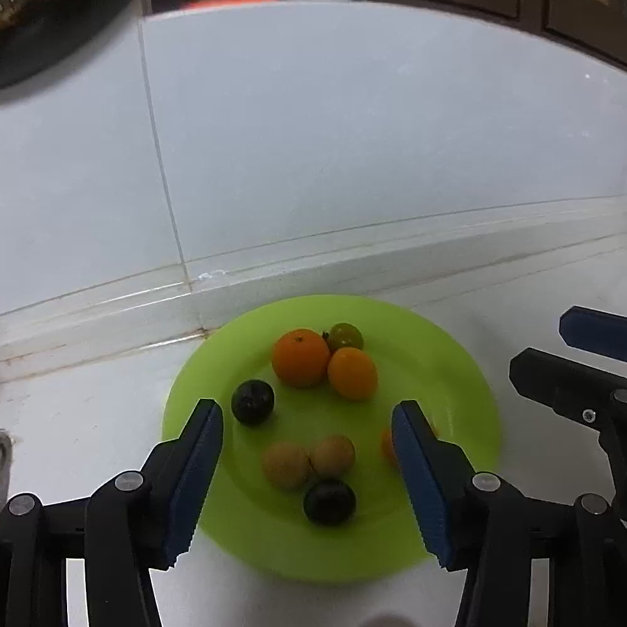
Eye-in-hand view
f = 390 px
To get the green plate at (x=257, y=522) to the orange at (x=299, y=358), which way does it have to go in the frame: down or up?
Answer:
Up.
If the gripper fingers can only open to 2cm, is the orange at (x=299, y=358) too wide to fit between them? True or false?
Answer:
True.
